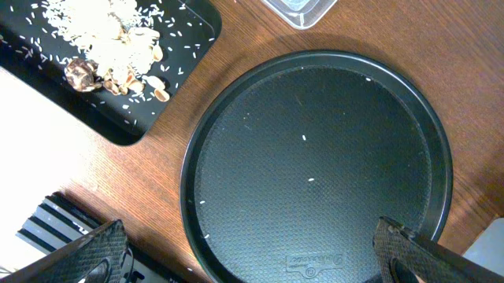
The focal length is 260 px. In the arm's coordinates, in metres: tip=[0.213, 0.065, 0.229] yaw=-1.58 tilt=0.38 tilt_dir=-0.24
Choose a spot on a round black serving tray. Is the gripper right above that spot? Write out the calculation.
Round black serving tray: at (260, 118)
Going straight down, the gripper lands at: (235, 151)
Offset right in the image ≈ 0.032 m
Offset up in the image ≈ 0.044 m
Image right, in the arm's axes = (cos(yaw), sin(yaw)) = (cos(-1.58), sin(-1.58)) = (-0.009, -1.000)
Image up, in the arm's axes = (-sin(yaw), cos(yaw)) = (1.000, -0.009)
Move = offset right * image right + offset up * image up = 0.032 * (-0.009, -1.000) + 0.044 * (1.000, -0.009) = (0.044, -0.032) m
Target = tip + move = (0.213, 0.065) + (0.044, -0.032) = (0.257, 0.033) m
Distance to move = sqrt(0.044^2 + (-0.032)^2) = 0.054 m
Lined up (within 0.02 m)? 0.054 >= 0.02, so no
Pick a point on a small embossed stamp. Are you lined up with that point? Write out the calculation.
Small embossed stamp: at (315, 259)
Going straight down, the gripper lands at: (235, 151)
Offset right in the image ≈ 0.112 m
Offset up in the image ≈ -0.155 m
Image right, in the arm's axes = (cos(yaw), sin(yaw)) = (cos(-1.58), sin(-1.58)) = (-0.009, -1.000)
Image up, in the arm's axes = (-sin(yaw), cos(yaw)) = (1.000, -0.009)
Move = offset right * image right + offset up * image up = 0.112 * (-0.009, -1.000) + (-0.155) * (1.000, -0.009) = (-0.156, -0.111) m
Target = tip + move = (0.213, 0.065) + (-0.156, -0.111) = (0.057, -0.046) m
Distance to move = sqrt((-0.156)^2 + (-0.111)^2) = 0.191 m
Lined up (within 0.02 m)? 0.191 >= 0.02, so no
